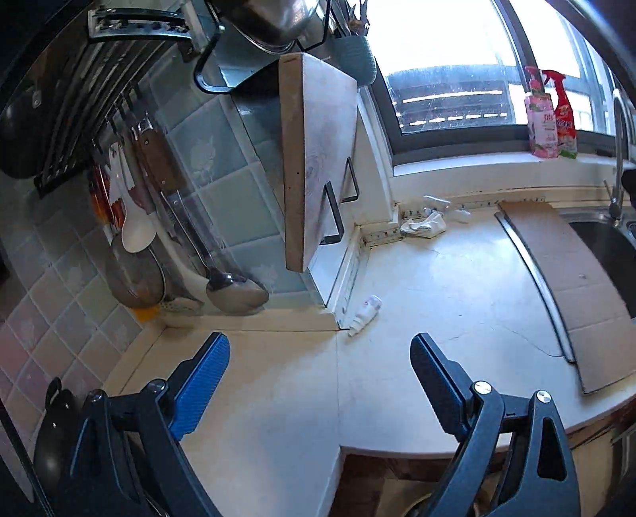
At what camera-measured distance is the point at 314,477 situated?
202 millimetres

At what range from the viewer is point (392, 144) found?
0.643 metres

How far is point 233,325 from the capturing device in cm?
46.2

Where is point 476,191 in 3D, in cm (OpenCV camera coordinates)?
(40.9, -19.7, 50.7)

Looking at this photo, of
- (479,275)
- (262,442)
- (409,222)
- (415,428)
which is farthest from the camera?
(409,222)

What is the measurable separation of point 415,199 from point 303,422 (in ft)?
1.811

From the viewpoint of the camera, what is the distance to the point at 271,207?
0.954 feet

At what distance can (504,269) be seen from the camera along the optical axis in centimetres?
33.8

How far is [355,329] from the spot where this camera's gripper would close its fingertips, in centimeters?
25.1

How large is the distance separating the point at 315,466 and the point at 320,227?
0.947ft

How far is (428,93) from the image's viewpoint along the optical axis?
52.3cm

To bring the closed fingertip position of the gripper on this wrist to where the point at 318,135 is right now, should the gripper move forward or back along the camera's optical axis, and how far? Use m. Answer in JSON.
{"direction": "forward", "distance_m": 0.085}

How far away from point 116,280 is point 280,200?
378mm

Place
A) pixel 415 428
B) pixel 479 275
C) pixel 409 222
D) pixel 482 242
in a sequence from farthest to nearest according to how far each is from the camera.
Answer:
1. pixel 409 222
2. pixel 482 242
3. pixel 479 275
4. pixel 415 428

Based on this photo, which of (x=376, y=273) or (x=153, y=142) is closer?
(x=153, y=142)

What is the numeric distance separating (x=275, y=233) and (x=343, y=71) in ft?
1.123

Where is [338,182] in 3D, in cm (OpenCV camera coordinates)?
(3.3, -13.0, 35.0)

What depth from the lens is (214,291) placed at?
0.368m

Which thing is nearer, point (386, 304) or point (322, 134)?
point (322, 134)

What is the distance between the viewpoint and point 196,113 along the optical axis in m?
0.230

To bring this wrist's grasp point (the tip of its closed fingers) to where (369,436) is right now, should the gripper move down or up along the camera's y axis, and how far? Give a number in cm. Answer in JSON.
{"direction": "down", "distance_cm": 15.4}

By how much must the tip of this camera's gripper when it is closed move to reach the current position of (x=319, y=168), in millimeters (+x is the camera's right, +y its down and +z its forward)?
(4, -141, 114)

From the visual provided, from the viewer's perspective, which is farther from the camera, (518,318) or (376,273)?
(376,273)

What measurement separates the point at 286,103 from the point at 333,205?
0.150 m

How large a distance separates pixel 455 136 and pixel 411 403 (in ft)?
2.285

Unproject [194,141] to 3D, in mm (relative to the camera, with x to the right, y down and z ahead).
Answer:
(-156, -163, 254)

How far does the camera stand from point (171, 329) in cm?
55.9
